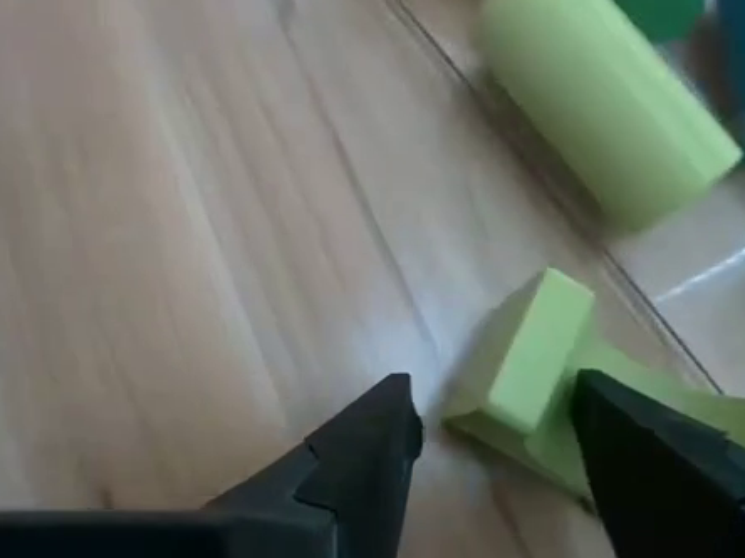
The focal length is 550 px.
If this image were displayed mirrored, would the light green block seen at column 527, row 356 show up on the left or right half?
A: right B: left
B
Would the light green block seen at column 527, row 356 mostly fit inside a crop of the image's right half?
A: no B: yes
B
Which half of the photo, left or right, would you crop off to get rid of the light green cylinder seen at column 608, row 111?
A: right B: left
A
